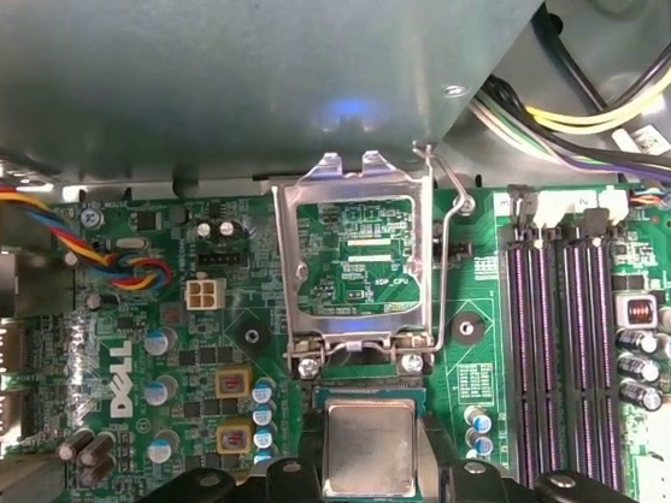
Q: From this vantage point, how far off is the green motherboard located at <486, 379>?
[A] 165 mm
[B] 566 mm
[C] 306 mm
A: A
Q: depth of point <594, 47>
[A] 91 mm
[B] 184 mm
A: B
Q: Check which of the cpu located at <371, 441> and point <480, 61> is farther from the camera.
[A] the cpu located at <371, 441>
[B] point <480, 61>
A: A
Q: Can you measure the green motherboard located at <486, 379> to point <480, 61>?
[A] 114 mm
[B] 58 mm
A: A
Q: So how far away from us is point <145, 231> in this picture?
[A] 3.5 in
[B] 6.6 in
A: B
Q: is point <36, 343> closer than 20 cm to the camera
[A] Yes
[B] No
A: A
